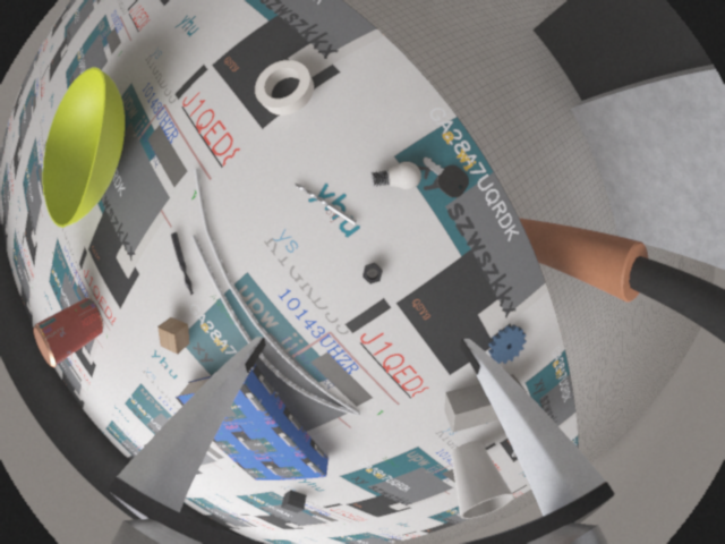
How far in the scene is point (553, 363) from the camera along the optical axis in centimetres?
26.0

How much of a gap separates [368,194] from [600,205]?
158.0 cm

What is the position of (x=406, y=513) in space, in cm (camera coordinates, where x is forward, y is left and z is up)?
(37.0, -9.6, -53.0)

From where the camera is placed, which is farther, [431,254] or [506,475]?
[506,475]

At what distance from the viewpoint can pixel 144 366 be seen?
0.871 feet

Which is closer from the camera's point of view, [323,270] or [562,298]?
[323,270]

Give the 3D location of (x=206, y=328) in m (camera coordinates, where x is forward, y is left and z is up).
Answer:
(0.244, 0.175, -0.063)

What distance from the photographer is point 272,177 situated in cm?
20.4

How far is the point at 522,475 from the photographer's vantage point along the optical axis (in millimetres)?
347

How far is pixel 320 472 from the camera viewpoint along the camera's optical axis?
26.2cm

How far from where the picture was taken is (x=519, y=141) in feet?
2.942

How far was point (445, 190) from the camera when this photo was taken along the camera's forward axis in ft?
0.670

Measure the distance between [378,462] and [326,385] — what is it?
0.578 ft

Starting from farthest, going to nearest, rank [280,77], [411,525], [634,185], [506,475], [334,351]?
[634,185]
[411,525]
[506,475]
[334,351]
[280,77]

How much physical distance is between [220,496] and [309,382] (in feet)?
1.744

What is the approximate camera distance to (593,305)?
3.657 ft

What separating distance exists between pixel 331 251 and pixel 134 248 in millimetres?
250
